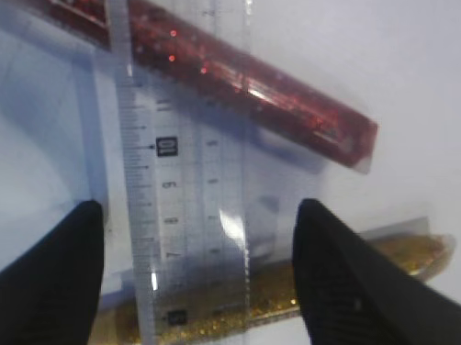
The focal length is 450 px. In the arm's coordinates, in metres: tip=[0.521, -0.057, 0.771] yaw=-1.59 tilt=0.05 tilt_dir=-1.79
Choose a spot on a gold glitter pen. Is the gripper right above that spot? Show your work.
Gold glitter pen: pixel (264, 297)
Where the gripper would land: (200, 231)
Gap right in the picture ≈ 0.017 m
Gap up in the picture ≈ -0.019 m
Picture right, in the arm's axes = (cos(yaw), sin(yaw)) = (cos(-1.59), sin(-1.59)) = (-0.019, -1.000)
Picture up, in the arm's axes = (-sin(yaw), cos(yaw)) = (1.000, -0.019)
Move = gap right × picture right + gap up × picture up = 0.017 × (-0.019, -1.000) + (-0.019) × (1.000, -0.019) = (-0.019, -0.017) m
Goal = tip + move = (0.521, -0.057) + (-0.019, -0.017) = (0.502, -0.074) m
Length of the move = √((-0.019)² + (-0.017)²) = 0.025 m
Lined up (within 0.02 m)? 0.025 ≥ 0.02, so no
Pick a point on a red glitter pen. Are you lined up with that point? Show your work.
Red glitter pen: pixel (200, 68)
Where the gripper would land: (200, 231)
Gap right in the picture ≈ -0.001 m
Gap up in the picture ≈ 0.047 m
Picture right, in the arm's axes = (cos(yaw), sin(yaw)) = (cos(-1.59), sin(-1.59)) = (-0.019, -1.000)
Picture up, in the arm's axes = (-sin(yaw), cos(yaw)) = (1.000, -0.019)
Move = gap right × picture right + gap up × picture up = -0.001 × (-0.019, -1.000) + 0.047 × (1.000, -0.019) = (0.047, 0.000) m
Goal = tip + move = (0.521, -0.057) + (0.047, 0.000) = (0.568, -0.057) m
Length of the move = √(0.047² + 0.000²) = 0.047 m
Lined up (within 0.02 m)? 0.047 ≥ 0.02, so no
